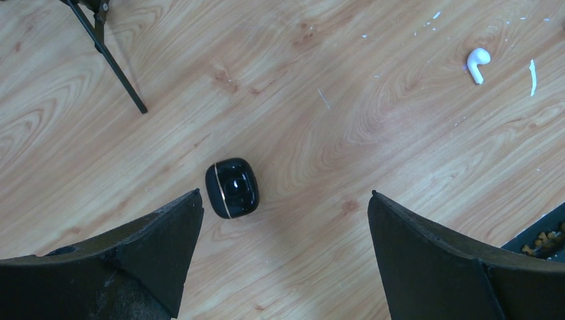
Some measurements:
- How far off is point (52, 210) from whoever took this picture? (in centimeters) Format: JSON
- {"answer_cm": 28.6}
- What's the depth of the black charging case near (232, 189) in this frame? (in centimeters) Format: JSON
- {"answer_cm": 25.5}
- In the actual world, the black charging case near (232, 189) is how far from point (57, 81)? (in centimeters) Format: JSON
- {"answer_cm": 21.1}
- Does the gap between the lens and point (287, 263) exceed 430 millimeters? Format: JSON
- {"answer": false}
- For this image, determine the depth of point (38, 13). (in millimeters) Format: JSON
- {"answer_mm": 284}
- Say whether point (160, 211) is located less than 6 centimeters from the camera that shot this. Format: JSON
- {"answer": false}
